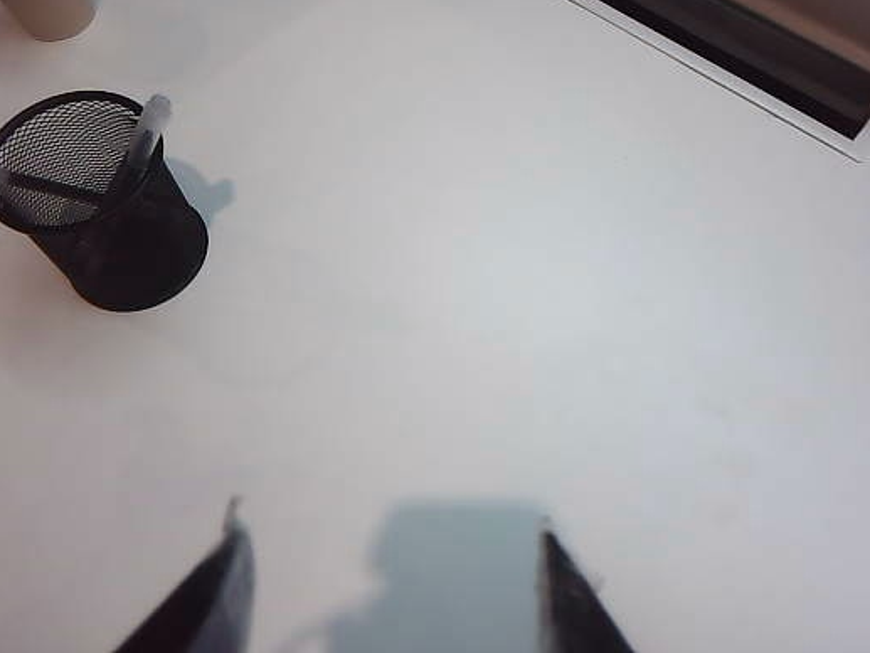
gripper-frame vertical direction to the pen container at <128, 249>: Down.
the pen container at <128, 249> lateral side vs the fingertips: Left.
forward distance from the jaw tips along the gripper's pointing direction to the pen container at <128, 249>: 28.0 centimeters.
